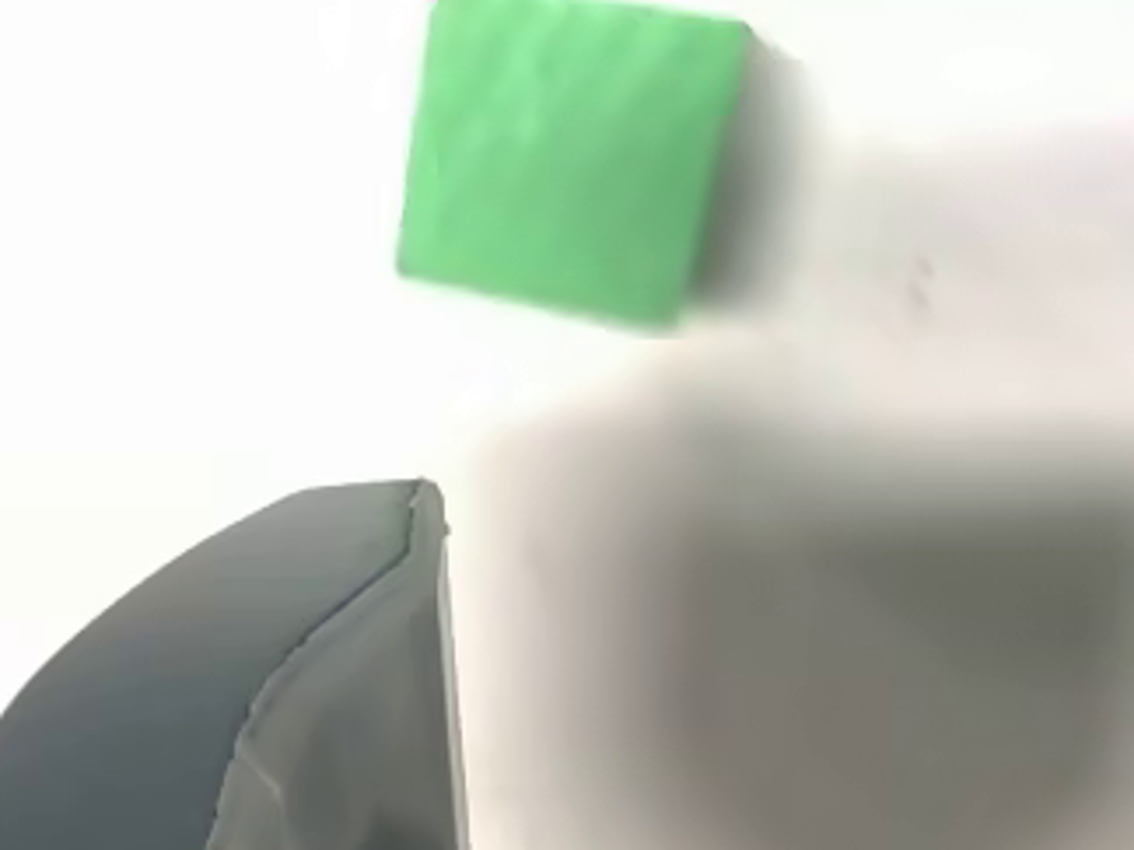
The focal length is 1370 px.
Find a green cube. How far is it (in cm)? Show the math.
Position in the image: (572, 148)
Endpoints: (415, 127), (711, 177)
Span in the image = √((711 − 415)² + (177 − 127)²) = 300 px
Actual span ≈ 3.8 cm
Distance = focal length × actual span / span in the image = 1370 × 3.8 / 300 = 17.4 cm
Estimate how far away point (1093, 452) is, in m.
0.214
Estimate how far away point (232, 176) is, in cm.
22.4
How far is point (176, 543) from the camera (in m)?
0.254
